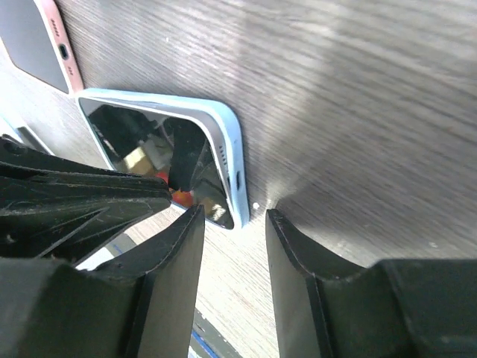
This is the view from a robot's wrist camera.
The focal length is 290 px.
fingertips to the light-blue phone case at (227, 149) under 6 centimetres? Yes
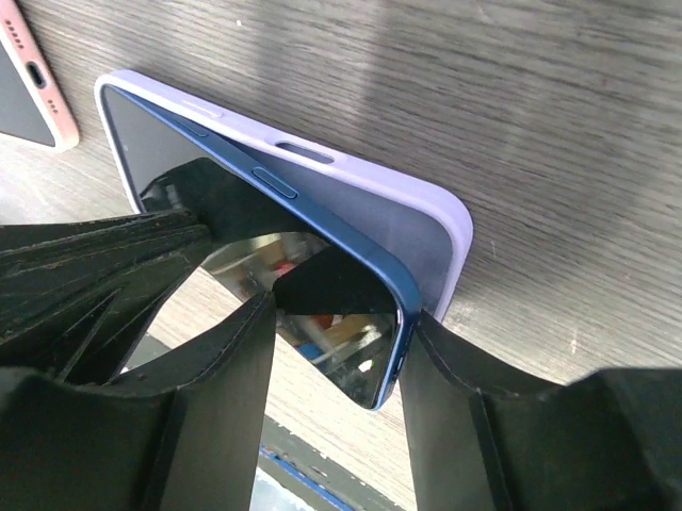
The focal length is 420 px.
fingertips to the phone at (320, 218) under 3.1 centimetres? No
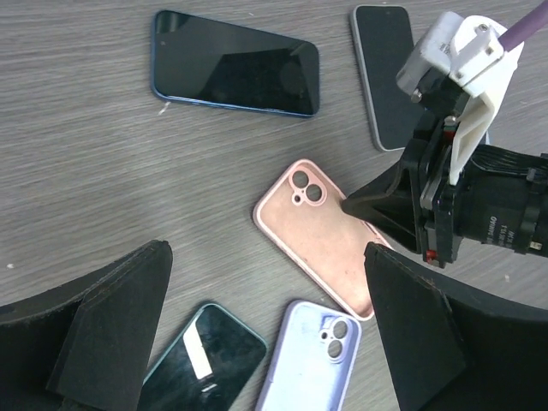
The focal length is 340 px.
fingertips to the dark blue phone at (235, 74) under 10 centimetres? No
